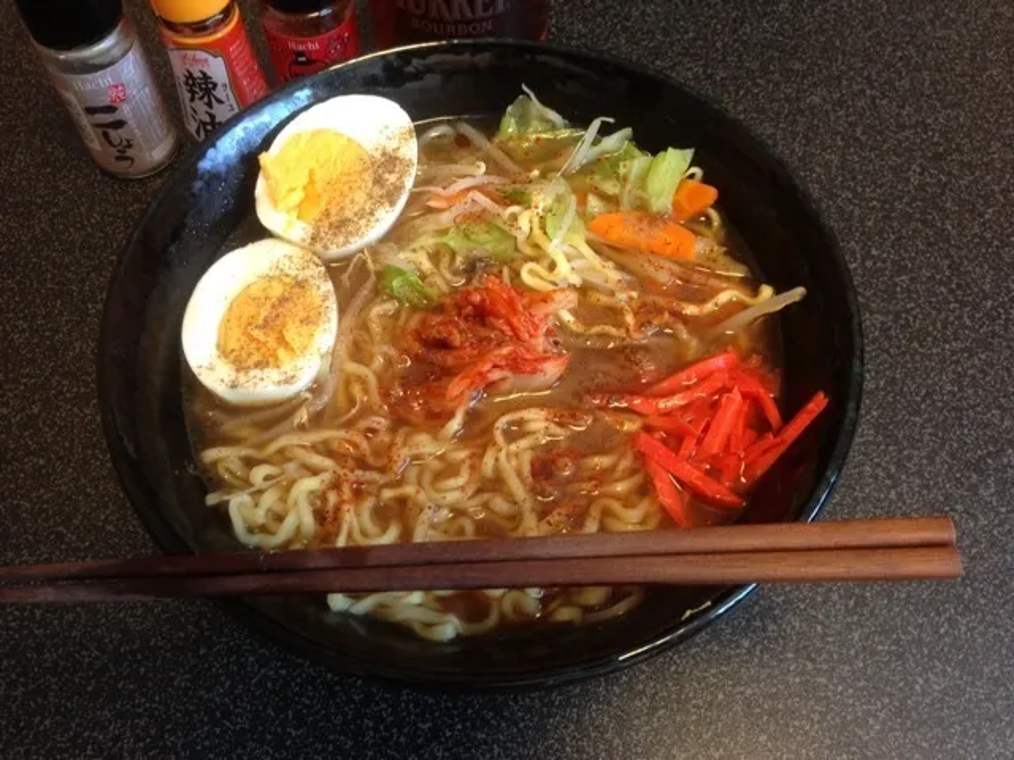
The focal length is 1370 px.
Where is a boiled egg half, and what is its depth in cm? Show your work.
Pixel: (338, 175)
Edges: (278, 235), (402, 110)
Size in the image = √((402 − 278)² + (235 − 110)²) = 176 px
Real size ≈ 5.2 cm
Distance = focal length × real size ÷ size in the image = 1370 × 5.2 ÷ 176 = 40.5 cm
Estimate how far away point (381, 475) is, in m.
0.374
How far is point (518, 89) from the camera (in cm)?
43.2
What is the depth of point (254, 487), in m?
0.372
